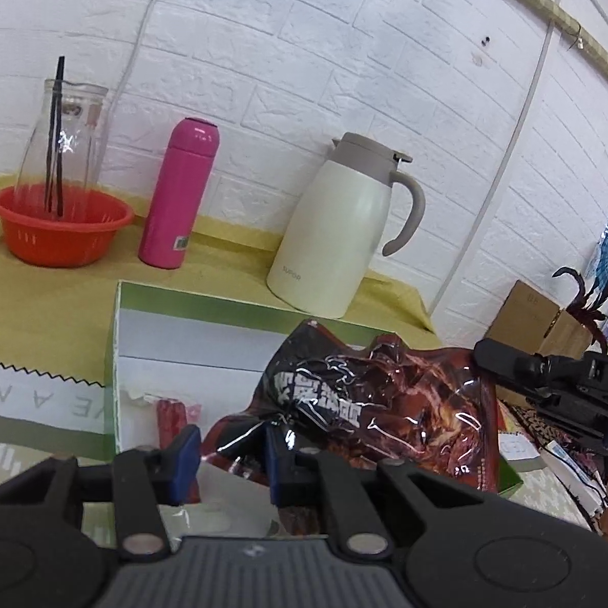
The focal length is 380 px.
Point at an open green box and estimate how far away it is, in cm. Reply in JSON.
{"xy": [193, 306], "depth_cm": 29.6}
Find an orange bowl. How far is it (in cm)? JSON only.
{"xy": [60, 225], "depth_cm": 33.7}
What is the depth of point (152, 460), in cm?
9.9
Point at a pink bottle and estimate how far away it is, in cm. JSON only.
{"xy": [179, 194], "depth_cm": 44.5}
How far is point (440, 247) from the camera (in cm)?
66.2
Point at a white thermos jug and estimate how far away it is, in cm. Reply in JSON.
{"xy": [342, 230], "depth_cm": 48.4}
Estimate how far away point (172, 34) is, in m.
0.389
